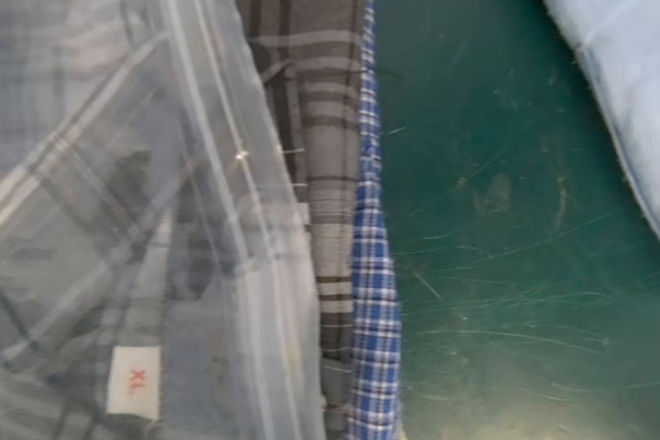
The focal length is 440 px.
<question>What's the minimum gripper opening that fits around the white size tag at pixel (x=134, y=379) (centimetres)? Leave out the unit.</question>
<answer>1.6</answer>
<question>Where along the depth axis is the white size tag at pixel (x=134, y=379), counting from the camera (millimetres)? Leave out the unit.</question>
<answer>135</answer>
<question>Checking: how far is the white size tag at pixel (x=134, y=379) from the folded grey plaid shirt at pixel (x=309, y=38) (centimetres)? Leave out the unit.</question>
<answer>11.4</answer>
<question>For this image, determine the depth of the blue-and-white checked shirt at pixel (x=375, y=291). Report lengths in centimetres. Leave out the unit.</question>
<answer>14.9</answer>
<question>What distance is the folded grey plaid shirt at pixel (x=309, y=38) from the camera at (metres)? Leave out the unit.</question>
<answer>0.142</answer>
